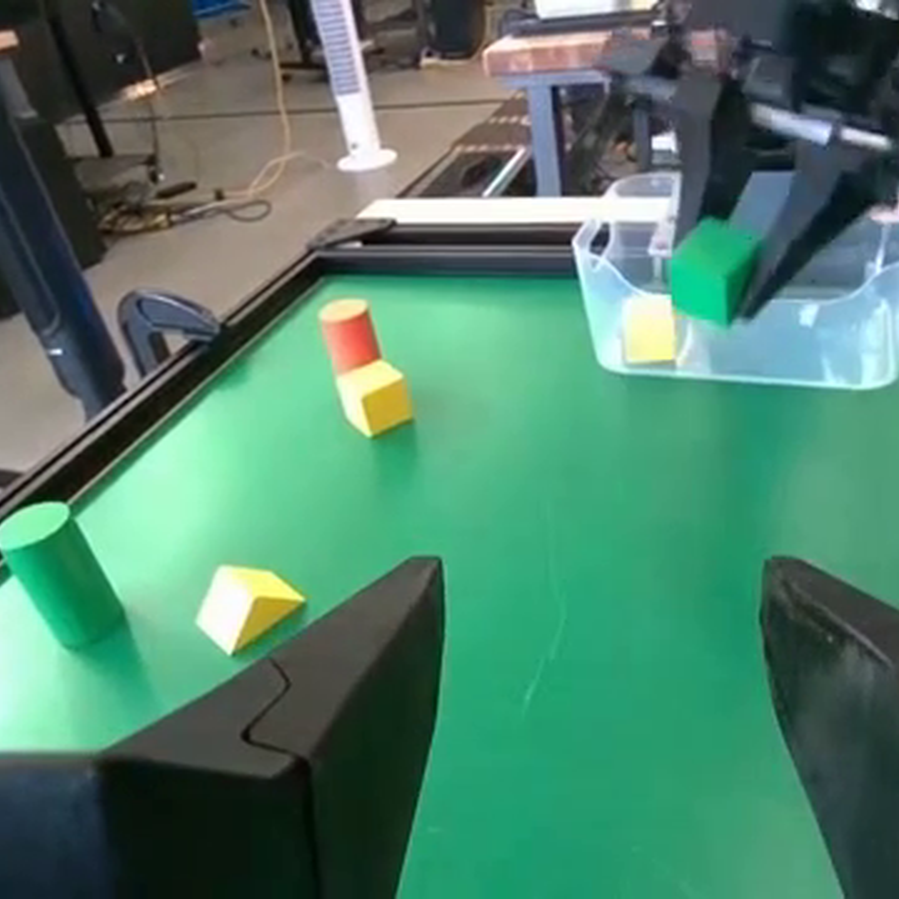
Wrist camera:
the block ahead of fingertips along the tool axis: 0.24 meters
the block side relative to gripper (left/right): Right
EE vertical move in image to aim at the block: Up
